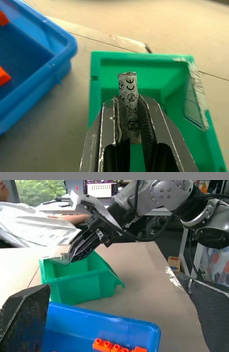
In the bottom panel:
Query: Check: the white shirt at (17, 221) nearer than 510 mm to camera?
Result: Nope
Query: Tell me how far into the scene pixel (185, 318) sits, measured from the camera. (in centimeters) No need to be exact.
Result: 37 cm
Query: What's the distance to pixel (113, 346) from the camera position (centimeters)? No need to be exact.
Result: 30 cm
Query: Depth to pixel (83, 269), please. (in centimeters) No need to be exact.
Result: 47 cm
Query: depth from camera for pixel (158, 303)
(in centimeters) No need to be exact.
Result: 41 cm
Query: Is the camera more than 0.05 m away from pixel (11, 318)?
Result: Yep
